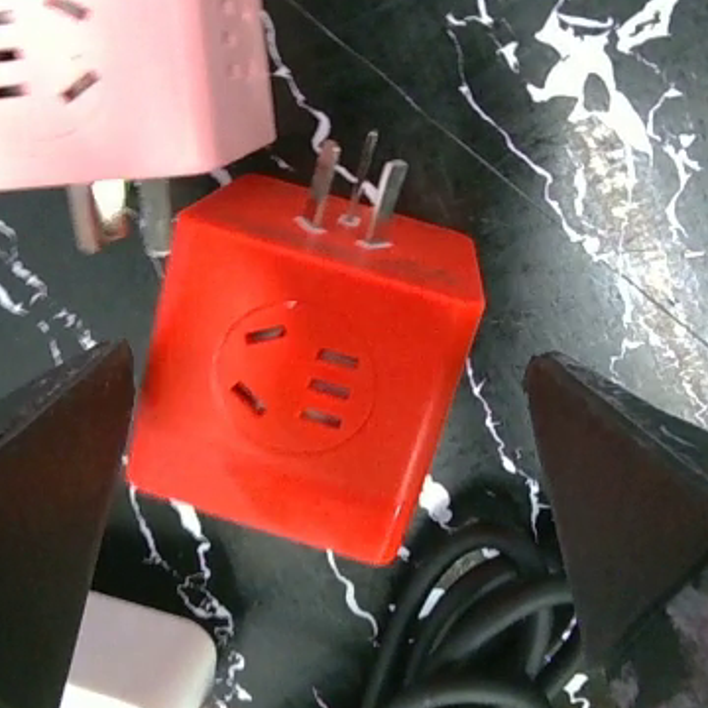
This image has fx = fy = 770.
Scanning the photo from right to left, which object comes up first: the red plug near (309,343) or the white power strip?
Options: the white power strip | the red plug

the red plug

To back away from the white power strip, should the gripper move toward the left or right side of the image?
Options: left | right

right

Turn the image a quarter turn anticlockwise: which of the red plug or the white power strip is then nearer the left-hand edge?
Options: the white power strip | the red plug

the red plug

